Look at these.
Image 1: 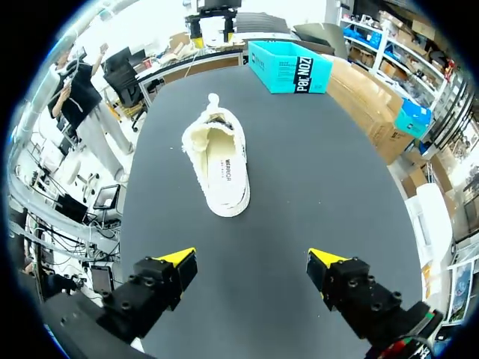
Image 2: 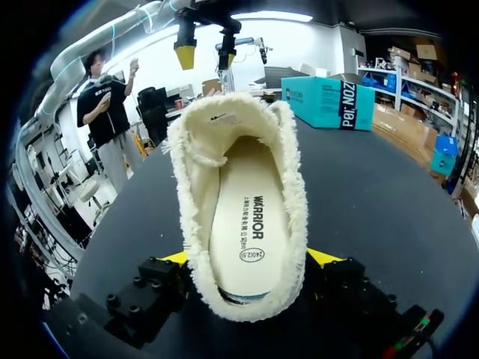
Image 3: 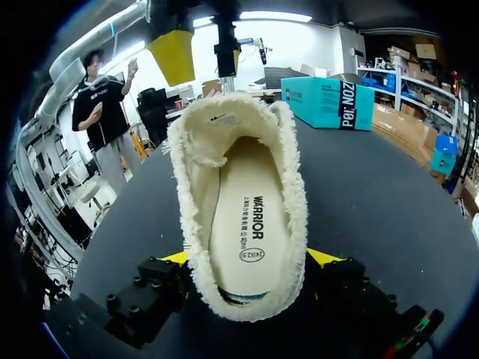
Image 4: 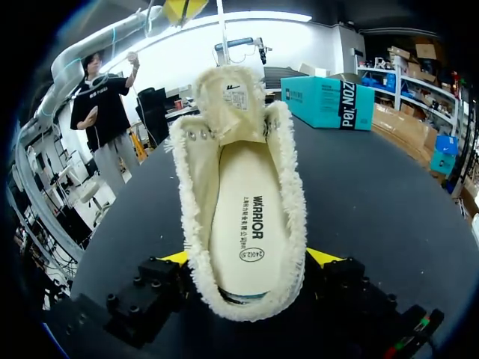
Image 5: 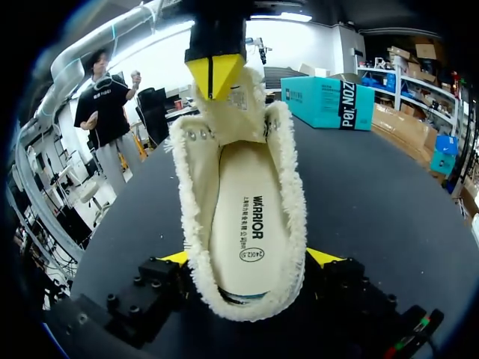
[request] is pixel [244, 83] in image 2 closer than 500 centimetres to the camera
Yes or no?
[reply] Yes
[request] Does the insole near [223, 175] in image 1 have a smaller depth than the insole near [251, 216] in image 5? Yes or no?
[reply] No
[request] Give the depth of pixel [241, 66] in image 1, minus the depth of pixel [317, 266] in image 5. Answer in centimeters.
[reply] 53.1 centimetres
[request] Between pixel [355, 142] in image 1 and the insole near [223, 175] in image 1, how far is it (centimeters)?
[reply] 36.6 centimetres
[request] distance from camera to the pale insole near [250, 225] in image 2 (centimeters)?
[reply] 11.7 centimetres
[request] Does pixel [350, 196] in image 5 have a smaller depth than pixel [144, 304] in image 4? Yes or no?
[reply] No
